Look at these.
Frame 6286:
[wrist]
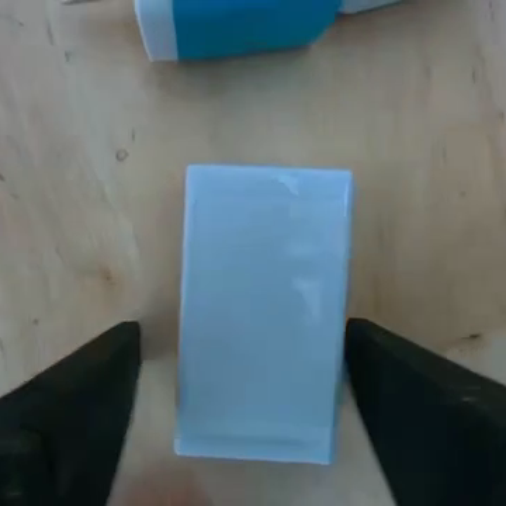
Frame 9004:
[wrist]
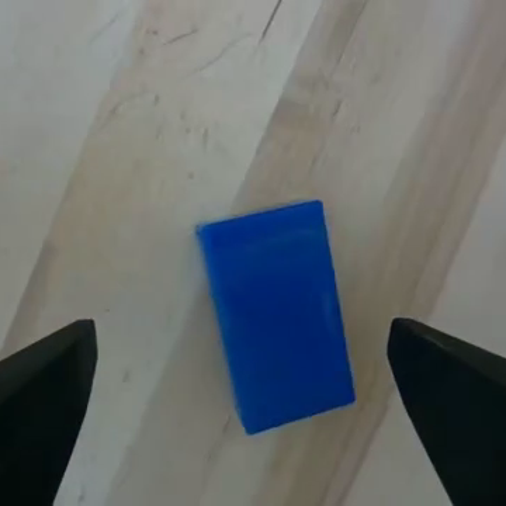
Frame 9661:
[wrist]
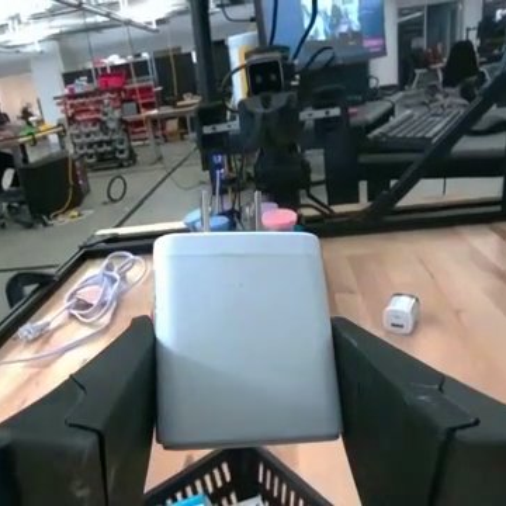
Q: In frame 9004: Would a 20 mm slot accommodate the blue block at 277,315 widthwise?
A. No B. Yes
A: A
